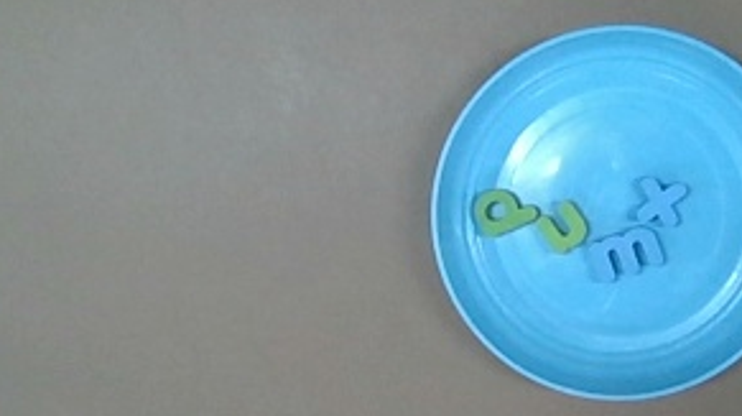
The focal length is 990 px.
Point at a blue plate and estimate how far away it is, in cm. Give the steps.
Pixel: (620, 208)
Edges: (620, 26), (620, 399)
Size in the image = 399 - 26 = 373 px
Physical size ~ 19.9 cm
Depth = focal length * physical size / size in the image = 990 * 19.9 / 373 = 52.8 cm
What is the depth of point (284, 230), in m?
0.58
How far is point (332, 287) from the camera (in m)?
0.58
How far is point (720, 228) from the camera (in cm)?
53.7
